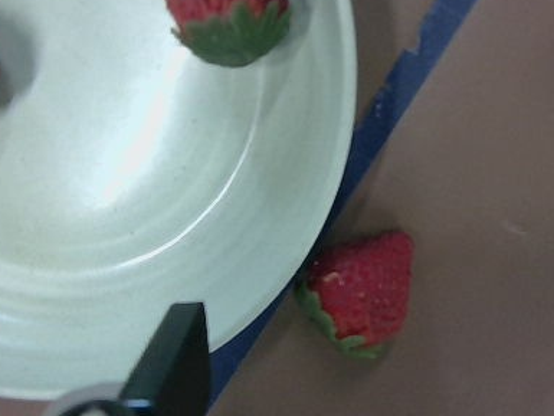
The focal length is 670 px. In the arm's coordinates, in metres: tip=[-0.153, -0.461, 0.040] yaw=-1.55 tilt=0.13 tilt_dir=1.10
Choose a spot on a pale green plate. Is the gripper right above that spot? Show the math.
Pale green plate: pixel (102, 179)
Spot straight below the gripper: (414, 280)
Error right in the picture ≈ -0.092 m
Error up in the picture ≈ 0.028 m
Picture right, in the arm's axes = (cos(yaw), sin(yaw)) = (cos(-1.55), sin(-1.55)) = (0.021, -1.000)
Picture up, in the arm's axes = (-sin(yaw), cos(yaw)) = (1.000, 0.021)
Move = error right × picture right + error up × picture up = -0.092 × (0.021, -1.000) + 0.028 × (1.000, 0.021) = (0.026, 0.093) m
Target = tip + move = (-0.153, -0.461) + (0.026, 0.093) = (-0.127, -0.368) m
Distance to move = √(0.026² + 0.093²) = 0.097 m
Lined up (within 0.02 m)? 0.097 ≥ 0.02, so no
